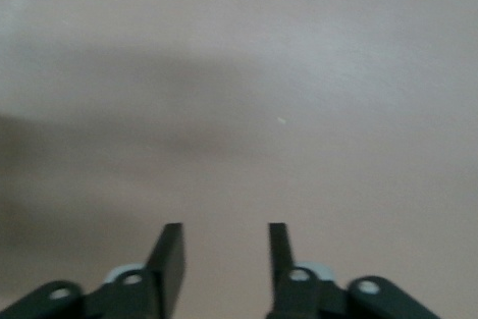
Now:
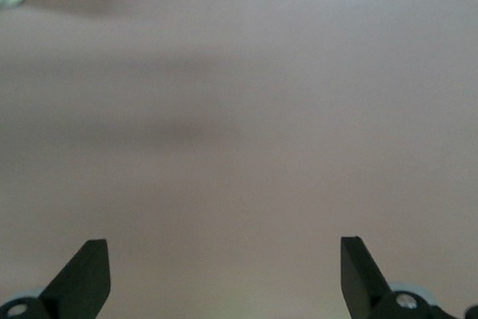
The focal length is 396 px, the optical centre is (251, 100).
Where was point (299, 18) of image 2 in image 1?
[229, 222]
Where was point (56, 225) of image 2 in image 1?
out of view
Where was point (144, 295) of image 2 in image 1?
out of view
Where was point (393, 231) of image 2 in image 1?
out of view
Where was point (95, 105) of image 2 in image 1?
out of view
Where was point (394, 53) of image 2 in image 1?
[337, 275]
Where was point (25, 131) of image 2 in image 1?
out of view
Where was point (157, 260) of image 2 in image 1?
out of view
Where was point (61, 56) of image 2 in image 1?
out of view
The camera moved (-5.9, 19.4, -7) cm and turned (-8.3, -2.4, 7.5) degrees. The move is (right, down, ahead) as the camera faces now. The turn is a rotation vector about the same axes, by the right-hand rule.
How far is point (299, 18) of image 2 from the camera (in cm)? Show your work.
Same point in image 1: (229, 222)
Lens distortion: small
Without the rotation = (229, 222) rotated by (8.3, 2.4, -7.5) degrees = (258, 162)
Shift in y = 162 - 18 = 144 px
Pixels from centre = 162 - 100 = 62 px
Depth = (focal length · move down - pixels from centre · move ahead) / shift = (396 · 19.4 - 62 · (-7)) / 144 = (7682.4 - (-434)) / 144 = 8116.4 / 144 = 56.4 cm
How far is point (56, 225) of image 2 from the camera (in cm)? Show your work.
Same point in image 1: out of view, so can't triangulate
Depth by eye ≈ 65.1 cm
